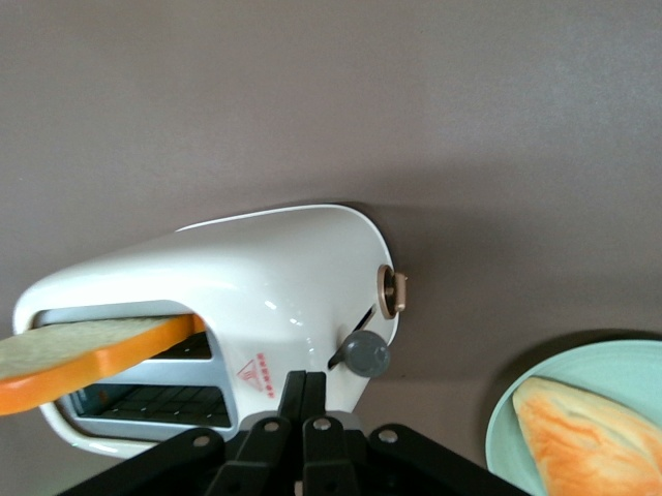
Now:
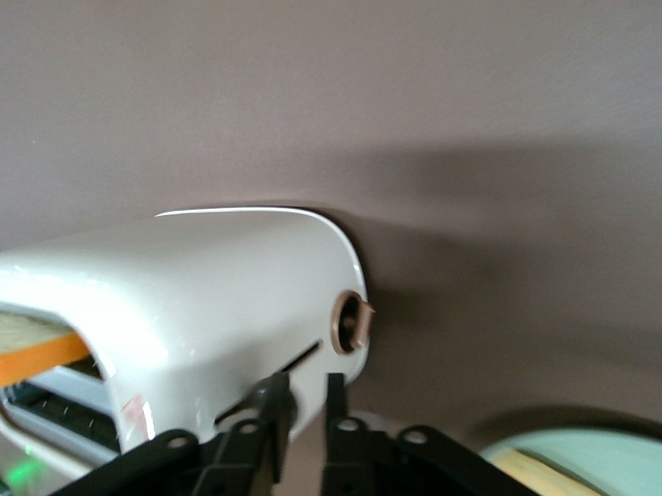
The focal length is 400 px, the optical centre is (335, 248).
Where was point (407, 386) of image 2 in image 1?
[433, 347]
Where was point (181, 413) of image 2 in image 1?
[298, 363]
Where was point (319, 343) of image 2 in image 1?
[371, 310]
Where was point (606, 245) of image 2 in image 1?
[583, 198]
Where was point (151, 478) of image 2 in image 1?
on the gripper
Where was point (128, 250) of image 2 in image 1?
[211, 244]
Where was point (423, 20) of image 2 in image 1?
[419, 36]
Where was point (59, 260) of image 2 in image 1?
[151, 259]
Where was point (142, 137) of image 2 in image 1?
[151, 160]
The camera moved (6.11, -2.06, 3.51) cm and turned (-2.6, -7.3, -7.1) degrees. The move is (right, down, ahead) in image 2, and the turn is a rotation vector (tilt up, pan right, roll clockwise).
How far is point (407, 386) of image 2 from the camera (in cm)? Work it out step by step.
In image 1: (433, 347)
Lens distortion: small
Corrected for the turn = (433, 347) rotated by (2.6, 7.3, 7.1) degrees = (475, 346)
Shift in x = 475 - 407 = 68 px
Pixels from centre = 475 - 335 = 140 px
Depth = (focal length · move right - pixels from centre · move ahead) / shift = (400 · 6.11 - 140 · 3.51) / 68 = (2444 - 491.4) / 68 = 1952.6 / 68 = 28.7 cm
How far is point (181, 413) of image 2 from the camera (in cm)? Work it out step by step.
In image 1: (298, 363)
Lens distortion: small
Corrected for the turn = (298, 363) rotated by (2.6, 7.3, 7.1) degrees = (337, 341)
Shift in x = 337 - 181 = 156 px
Pixels from centre = 337 - 335 = 2 px
Depth = (focal length · move right - pixels from centre · move ahead) / shift = (400 · 6.11 - 2 · 3.51) / 156 = (2444 - 7.02) / 156 = 2436.98 / 156 = 15.6 cm
